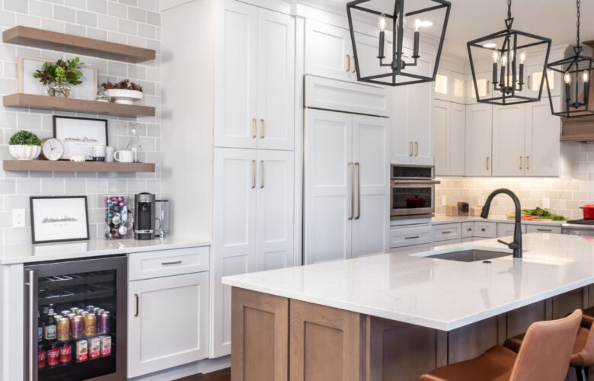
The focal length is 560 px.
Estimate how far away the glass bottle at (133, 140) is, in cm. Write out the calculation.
Endpoints: (130, 122), (136, 162)
Physical size ≈ 28.5 cm
Size in pixels = √((136 - 130)² + (162 - 122)²) = 40 px
Depth = focal length · physical size / size in pixels = 560 · 28.5 / 40 = 399.0 cm
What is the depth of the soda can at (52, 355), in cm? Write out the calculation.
Endpoints: (52, 344), (52, 367)
Physical size ≈ 12.5 cm
Size in pixels = 367 - 344 = 23 px
Depth = focal length · physical size / size in pixels = 560 · 12.5 / 23 = 304.3 cm
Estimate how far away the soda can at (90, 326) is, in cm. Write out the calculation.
Endpoints: (89, 312), (90, 337)
Physical size ≈ 14.5 cm
Size in pixels = √((90 - 89)² + (337 - 312)²) = 25 px
Depth = focal length · physical size / size in pixels = 560 · 14.5 / 25 = 324.8 cm
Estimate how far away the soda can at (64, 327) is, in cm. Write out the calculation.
Endpoints: (63, 316), (63, 341)
Physical size ≈ 13.9 cm
Size in pixels = 341 - 316 = 25 px
Depth = focal length · physical size / size in pixels = 560 · 13.9 / 25 = 311.4 cm
